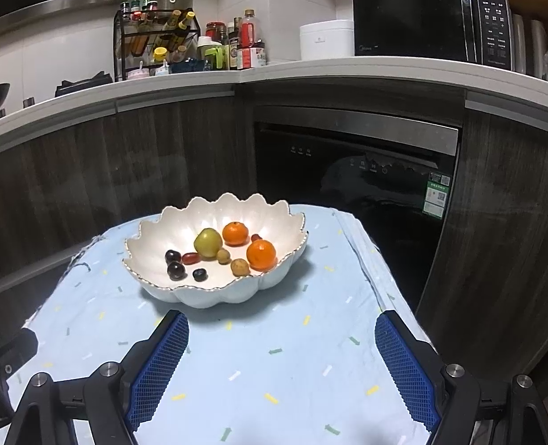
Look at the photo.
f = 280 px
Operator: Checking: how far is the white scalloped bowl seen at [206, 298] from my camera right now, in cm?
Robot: 30.3 cm
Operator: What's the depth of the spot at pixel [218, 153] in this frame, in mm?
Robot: 809 mm
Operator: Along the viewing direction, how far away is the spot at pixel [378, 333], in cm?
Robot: 10.5 cm
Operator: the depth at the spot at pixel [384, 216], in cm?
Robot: 56.3 cm
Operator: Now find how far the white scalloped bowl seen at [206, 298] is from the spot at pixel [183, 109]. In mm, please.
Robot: 580 mm
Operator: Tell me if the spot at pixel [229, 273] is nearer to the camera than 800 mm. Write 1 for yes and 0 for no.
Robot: 1
